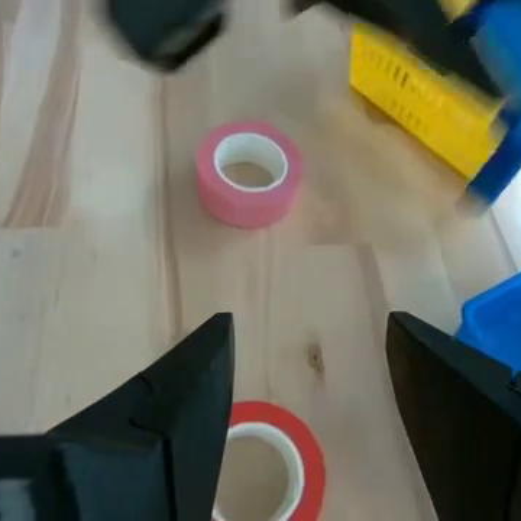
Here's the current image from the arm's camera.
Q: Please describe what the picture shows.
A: The picture shows a pink roll of tape and a red roll of tape on a light wooden surface, with dark gripper fingers in the foreground and yellow and blue plastic items towards the right.
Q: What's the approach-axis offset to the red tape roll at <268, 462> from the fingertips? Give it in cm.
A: About 7.6 cm, forward only.
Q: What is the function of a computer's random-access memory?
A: Random-access memory temporarily holds the data and programs that the computer is currently using.
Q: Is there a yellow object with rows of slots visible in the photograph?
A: Yes, a yellow object with rows of slots is visible towards the upper right.
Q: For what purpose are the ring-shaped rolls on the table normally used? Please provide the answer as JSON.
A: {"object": "rolls of tape", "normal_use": "sticking, sealing or marking things"}
